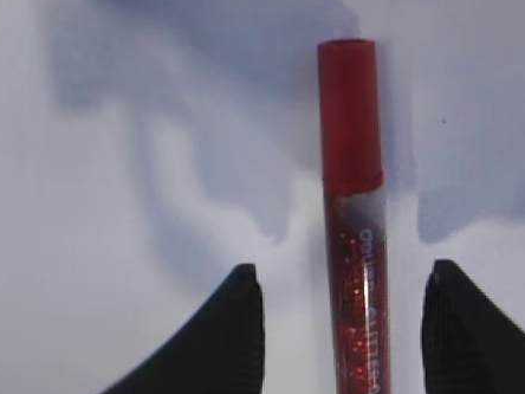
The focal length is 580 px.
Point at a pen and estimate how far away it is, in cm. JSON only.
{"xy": [354, 251], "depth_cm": 13.3}
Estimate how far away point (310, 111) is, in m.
0.138
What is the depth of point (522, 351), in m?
0.083
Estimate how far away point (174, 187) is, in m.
0.148
